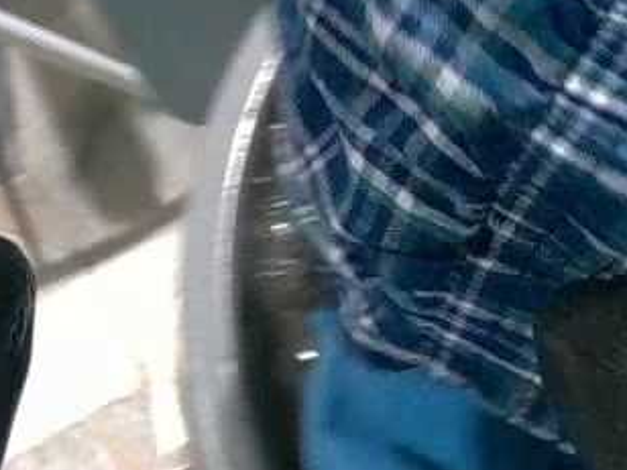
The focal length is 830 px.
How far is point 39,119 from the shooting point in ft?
3.215

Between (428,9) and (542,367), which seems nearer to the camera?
(542,367)

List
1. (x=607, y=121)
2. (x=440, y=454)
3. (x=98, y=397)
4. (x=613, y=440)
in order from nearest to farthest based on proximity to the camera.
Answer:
(x=613, y=440) < (x=607, y=121) < (x=440, y=454) < (x=98, y=397)

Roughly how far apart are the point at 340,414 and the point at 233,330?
0.136 feet

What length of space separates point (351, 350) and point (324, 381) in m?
0.012

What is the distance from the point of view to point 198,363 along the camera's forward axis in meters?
0.199

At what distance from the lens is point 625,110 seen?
117 millimetres

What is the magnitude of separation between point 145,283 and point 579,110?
79.0cm

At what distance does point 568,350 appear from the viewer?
98mm

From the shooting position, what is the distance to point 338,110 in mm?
142

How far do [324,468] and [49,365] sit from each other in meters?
0.745

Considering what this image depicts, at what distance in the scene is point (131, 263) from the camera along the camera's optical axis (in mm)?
887

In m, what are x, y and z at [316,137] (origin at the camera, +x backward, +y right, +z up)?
(-0.146, 0.000, 0.017)

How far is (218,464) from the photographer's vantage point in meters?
0.186

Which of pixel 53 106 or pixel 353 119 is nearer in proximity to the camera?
pixel 353 119

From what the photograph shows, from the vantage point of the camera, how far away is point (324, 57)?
0.463ft

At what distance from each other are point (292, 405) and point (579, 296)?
0.115 metres

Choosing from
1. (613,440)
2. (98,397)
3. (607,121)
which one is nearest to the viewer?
(613,440)

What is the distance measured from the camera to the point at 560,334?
0.100m

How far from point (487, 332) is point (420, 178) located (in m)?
0.029

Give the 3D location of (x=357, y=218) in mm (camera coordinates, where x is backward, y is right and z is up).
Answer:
(-140, 7, 3)

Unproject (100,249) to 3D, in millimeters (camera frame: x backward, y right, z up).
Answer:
(-899, -236, -15)

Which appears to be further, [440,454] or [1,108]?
[1,108]
